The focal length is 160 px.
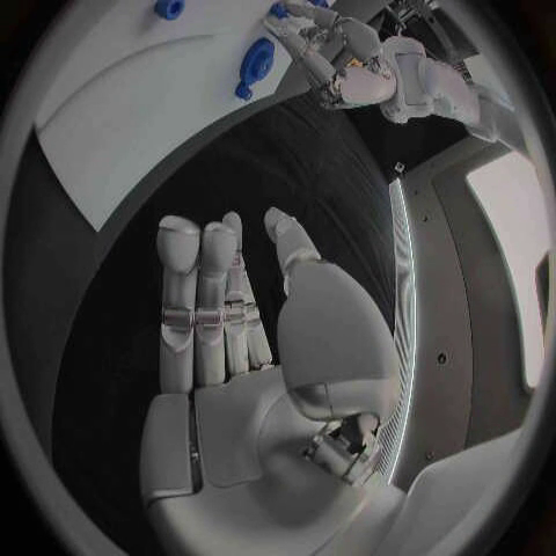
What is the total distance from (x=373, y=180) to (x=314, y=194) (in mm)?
1462

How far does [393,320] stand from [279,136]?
161.4cm

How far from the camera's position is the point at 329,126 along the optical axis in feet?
4.198

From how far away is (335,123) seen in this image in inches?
54.88

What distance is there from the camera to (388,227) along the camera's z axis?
5.493 ft

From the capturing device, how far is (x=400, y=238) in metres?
1.702

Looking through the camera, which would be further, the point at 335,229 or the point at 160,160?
the point at 335,229

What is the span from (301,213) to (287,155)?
1.092ft

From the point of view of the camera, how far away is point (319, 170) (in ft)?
3.299

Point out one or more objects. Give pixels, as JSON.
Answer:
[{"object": "board", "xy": [139, 104]}]

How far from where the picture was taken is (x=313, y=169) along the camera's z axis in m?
0.972

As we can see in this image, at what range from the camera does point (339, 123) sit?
1.475 meters

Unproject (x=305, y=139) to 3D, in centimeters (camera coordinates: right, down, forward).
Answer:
(24.2, -84.0, 99.3)

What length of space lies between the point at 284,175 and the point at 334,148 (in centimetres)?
81.9

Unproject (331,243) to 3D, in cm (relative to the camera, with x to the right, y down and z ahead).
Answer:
(37.1, -17.0, 93.6)

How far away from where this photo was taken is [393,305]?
1.339 meters

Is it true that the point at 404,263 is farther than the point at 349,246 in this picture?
Yes

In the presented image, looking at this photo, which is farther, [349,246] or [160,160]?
[349,246]
